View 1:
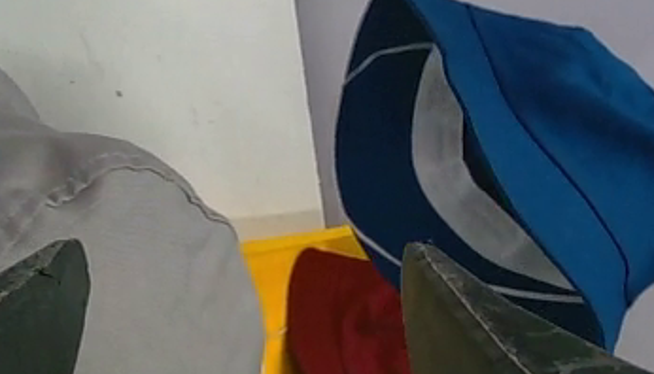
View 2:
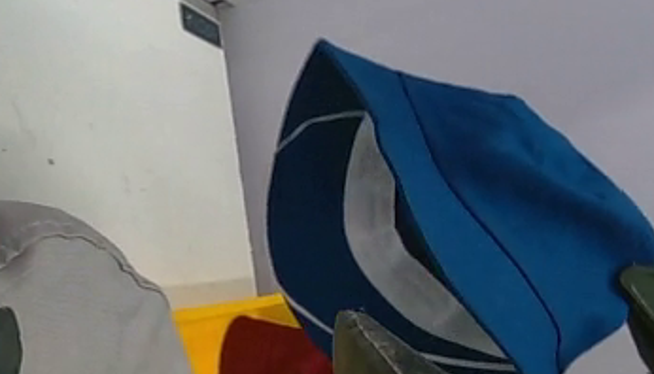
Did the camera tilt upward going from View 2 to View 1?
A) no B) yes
A
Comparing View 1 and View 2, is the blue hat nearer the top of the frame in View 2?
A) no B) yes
A
